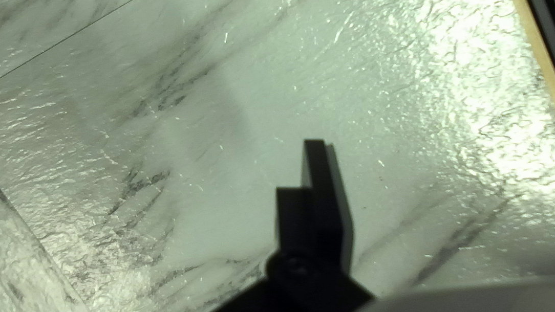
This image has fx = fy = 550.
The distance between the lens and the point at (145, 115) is 0.310 m.
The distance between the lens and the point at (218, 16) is 0.304 m.
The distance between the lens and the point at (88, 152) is 0.310 m.
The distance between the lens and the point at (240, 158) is 0.323 m.
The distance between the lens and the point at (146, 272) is 0.330 m.
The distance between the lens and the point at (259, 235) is 0.335 m.
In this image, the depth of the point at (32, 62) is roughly 0.295 m.
